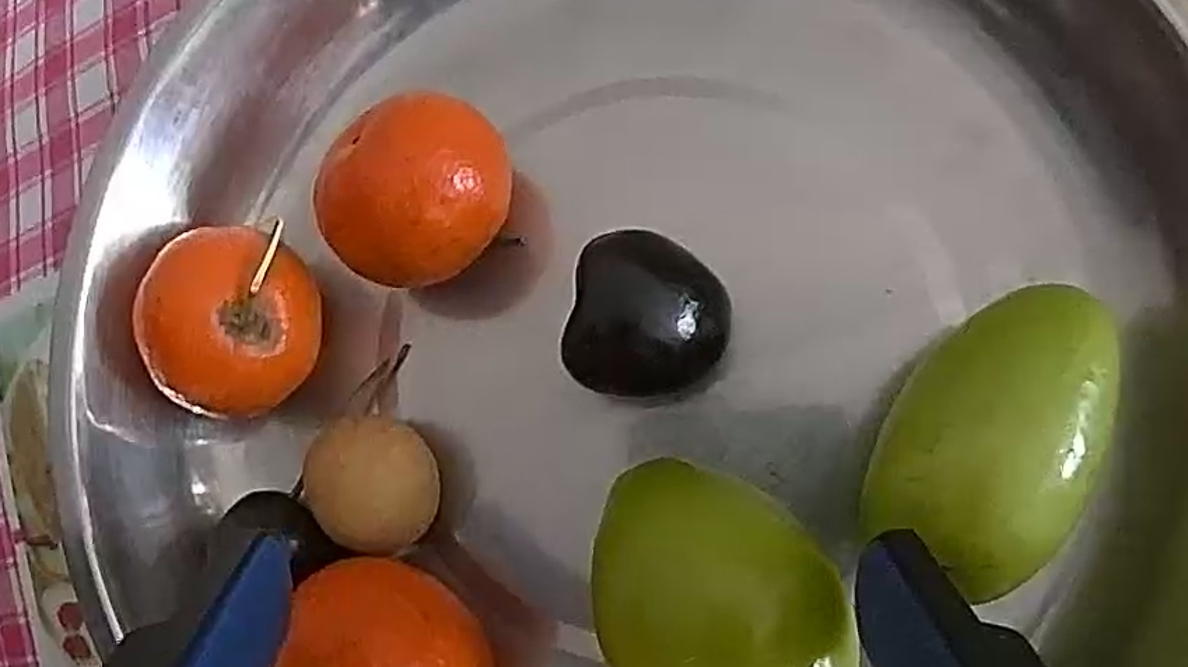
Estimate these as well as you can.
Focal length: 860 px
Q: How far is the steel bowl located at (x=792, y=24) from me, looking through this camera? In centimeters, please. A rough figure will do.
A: Somewhere near 17 cm.
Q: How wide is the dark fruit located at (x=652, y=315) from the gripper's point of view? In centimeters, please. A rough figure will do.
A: Something like 3 cm.
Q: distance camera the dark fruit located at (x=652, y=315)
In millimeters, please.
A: Looks like 140 mm.
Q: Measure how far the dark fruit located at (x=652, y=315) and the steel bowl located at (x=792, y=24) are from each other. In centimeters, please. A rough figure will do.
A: Approximately 7 cm.
